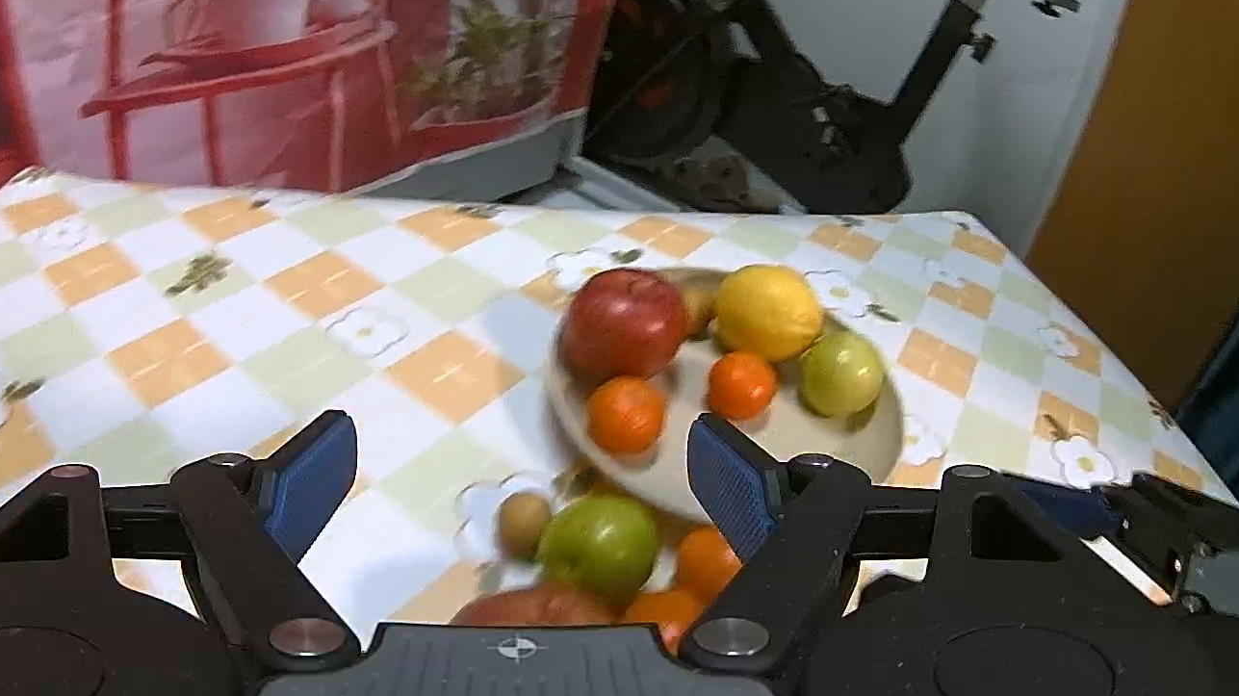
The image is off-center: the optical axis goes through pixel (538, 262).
1. Estimate the camera-relative 3D coordinates of the red apple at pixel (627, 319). Units: mm. Axes: x forward, y left, z up.
338, -53, -31
2. position of the yellow lemon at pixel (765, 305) wrt camera, x forward, y left, z up, units mm?
372, -136, -28
